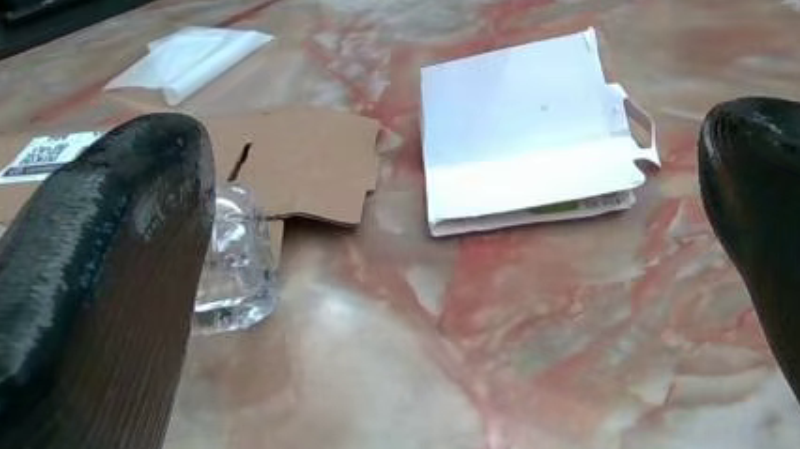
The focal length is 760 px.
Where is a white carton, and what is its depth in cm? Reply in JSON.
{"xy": [530, 143], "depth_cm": 34.0}
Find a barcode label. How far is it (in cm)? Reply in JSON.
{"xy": [46, 153], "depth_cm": 42.1}
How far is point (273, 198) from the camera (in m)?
0.340
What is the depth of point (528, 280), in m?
0.281
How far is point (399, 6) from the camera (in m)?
0.603
